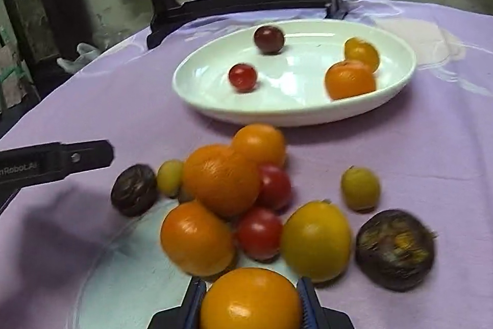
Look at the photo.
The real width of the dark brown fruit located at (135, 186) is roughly 4.1 cm.
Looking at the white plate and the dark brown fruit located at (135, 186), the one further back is the white plate.
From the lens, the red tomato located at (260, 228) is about 17.1 cm away.
